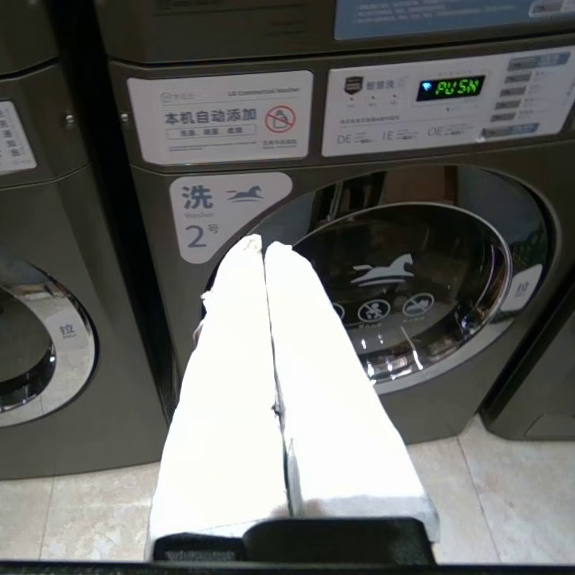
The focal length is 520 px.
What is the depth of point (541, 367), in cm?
102.7
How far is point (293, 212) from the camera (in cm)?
67.0
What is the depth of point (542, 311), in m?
0.954
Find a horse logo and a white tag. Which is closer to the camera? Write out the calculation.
Horse logo: pixel (379, 274), depth: about 79.2 cm
White tag: pixel (212, 118), depth: about 56.1 cm
Compare the depths: 56.1 < 79.2
Closer: white tag
